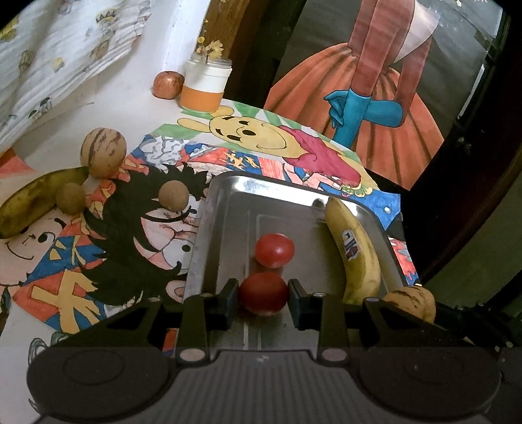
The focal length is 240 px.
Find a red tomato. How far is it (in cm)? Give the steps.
Pixel: (274, 250)
Edges: (254, 249), (294, 252)
Size in the image = sqrt((294 - 254)^2 + (252 - 249)^2) = 40 px
Physical size ≈ 3.2 cm
Depth = focal length * physical size / size in the image = 240 * 3.2 / 40 = 19.2 cm
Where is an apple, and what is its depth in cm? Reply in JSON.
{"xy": [168, 84], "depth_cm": 38.5}
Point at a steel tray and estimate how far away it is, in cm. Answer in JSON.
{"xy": [225, 209], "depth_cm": 23.0}
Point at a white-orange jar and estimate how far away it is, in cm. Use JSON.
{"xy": [206, 86], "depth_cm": 36.4}
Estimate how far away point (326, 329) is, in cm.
7.5
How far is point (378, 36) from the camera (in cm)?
47.1
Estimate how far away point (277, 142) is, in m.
0.399
